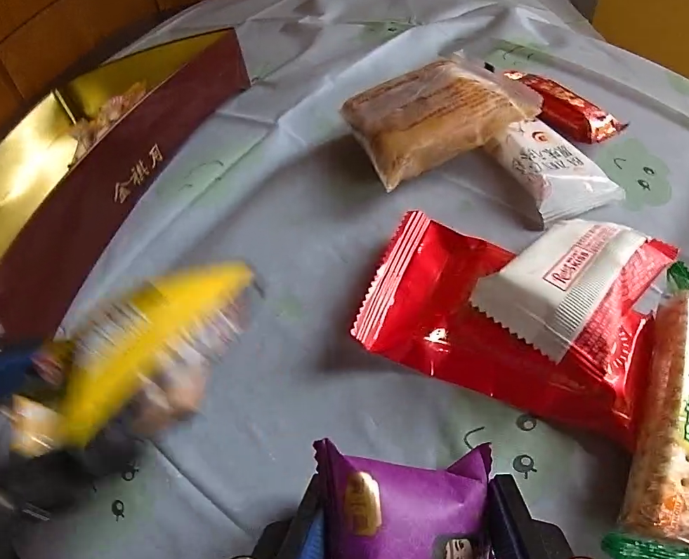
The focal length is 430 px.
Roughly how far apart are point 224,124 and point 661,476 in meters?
0.296

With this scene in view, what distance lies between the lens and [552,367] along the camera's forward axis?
0.383 ft

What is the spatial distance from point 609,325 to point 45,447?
0.164 m

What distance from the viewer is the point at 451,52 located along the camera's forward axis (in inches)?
11.30

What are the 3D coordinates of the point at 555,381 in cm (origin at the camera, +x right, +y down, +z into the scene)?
(6.4, 2.9, 11.7)

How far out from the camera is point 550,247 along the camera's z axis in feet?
0.427

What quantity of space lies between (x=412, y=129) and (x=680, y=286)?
12.6cm

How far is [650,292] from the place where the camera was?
5.75 inches

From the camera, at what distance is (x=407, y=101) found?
7.48 inches

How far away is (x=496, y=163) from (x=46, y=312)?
239 mm

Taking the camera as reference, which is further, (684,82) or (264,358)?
(684,82)

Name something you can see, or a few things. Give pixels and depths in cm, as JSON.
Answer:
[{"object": "small red bar", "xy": [567, 104], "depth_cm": 20.1}, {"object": "cake pack", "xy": [428, 115], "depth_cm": 18.0}, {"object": "white packet", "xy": [567, 283], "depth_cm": 11.8}, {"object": "purple snack packet", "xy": [406, 548], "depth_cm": 7.9}, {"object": "red packet", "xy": [455, 318], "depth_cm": 13.7}, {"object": "gold-lined maroon box", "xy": [84, 191], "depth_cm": 19.8}]

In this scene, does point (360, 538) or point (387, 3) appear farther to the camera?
point (387, 3)

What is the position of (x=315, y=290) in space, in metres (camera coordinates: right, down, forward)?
(-0.012, 0.004, 0.170)

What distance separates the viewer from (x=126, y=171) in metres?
0.223

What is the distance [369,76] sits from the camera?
274 millimetres

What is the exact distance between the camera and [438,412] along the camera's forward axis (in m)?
0.133
